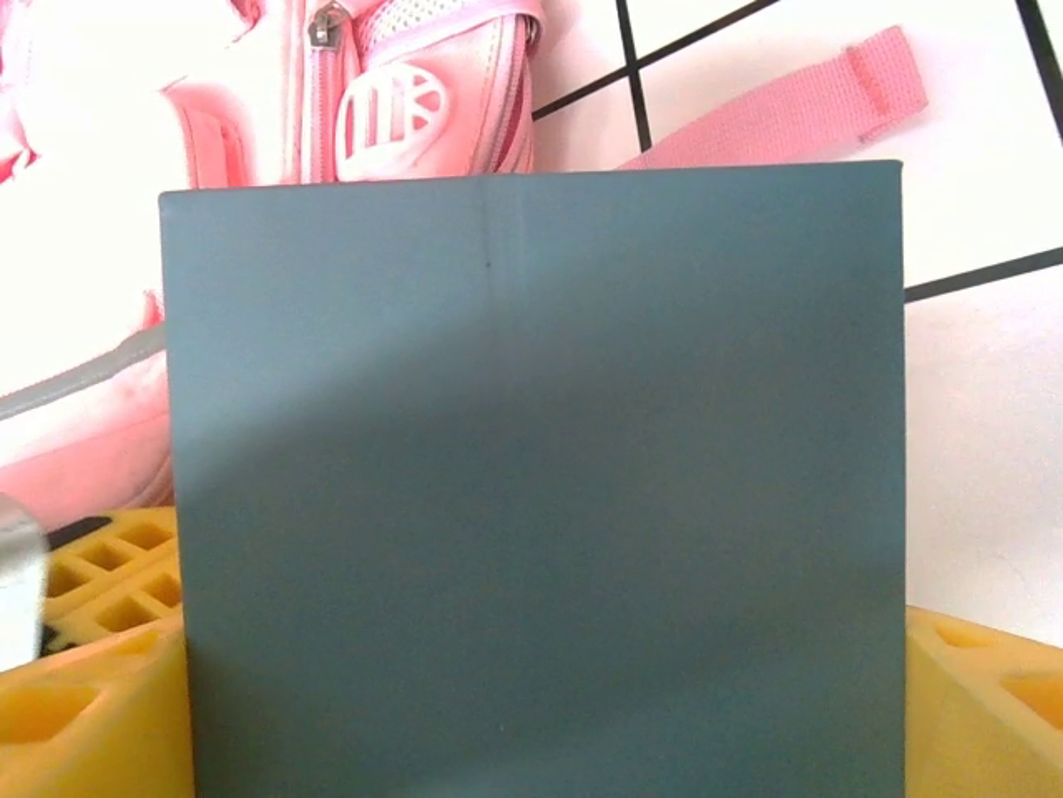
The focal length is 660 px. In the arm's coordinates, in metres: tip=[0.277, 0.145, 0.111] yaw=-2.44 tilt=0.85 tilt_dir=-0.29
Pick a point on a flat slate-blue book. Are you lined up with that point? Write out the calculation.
Flat slate-blue book: pixel (532, 467)
Going straight down, the gripper lands at: (545, 648)
Offset right in the image ≈ 0.013 m
Offset up in the image ≈ 0.023 m
Image right, in the arm's axes = (cos(yaw), sin(yaw)) = (cos(-2.44), sin(-2.44)) = (-0.764, -0.645)
Image up, in the arm's axes = (-sin(yaw), cos(yaw)) = (0.645, -0.764)
Move = offset right × image right + offset up × image up = 0.013 × (-0.764, -0.645) + 0.023 × (0.645, -0.764) = (0.005, -0.026) m
New position = tip + move = (0.277, 0.145) + (0.005, -0.026) = (0.282, 0.119) m
Distance to move = √(0.005² + (-0.026)²) = 0.026 m
Lined up (within 0.02 m)? 0.026 ≥ 0.02, so no
